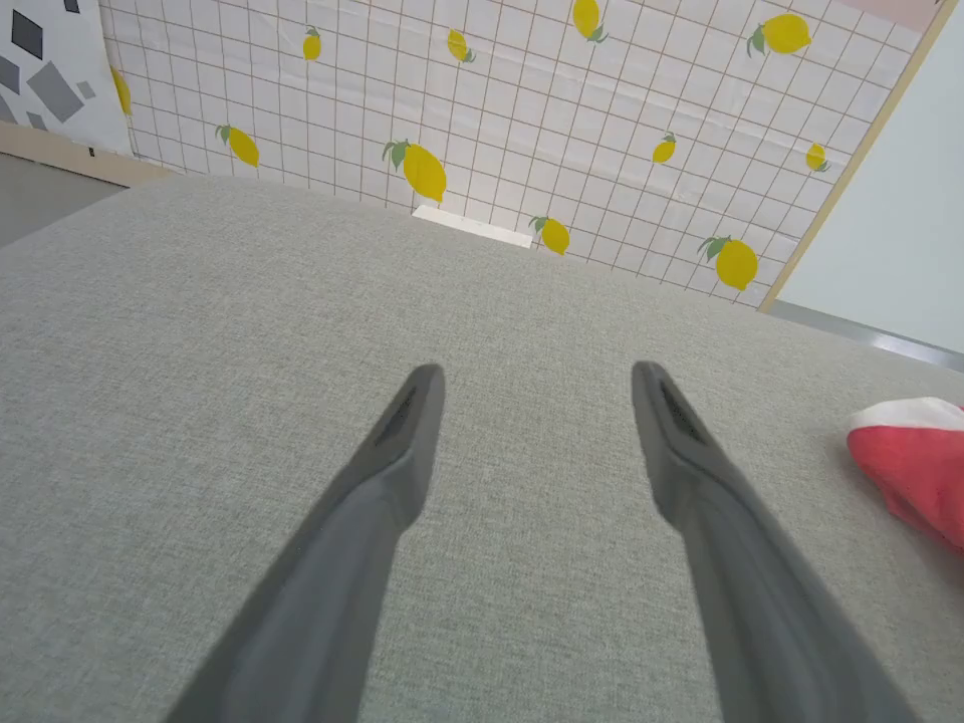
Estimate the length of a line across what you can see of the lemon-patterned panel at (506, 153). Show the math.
Real size ≈ 125.7 cm
Edge pixels: (137, 153), (854, 153)
Apparent size = 854 − 137 = 717 px
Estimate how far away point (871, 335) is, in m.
1.117
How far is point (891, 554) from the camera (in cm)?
21.9
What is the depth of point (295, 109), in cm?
82.5
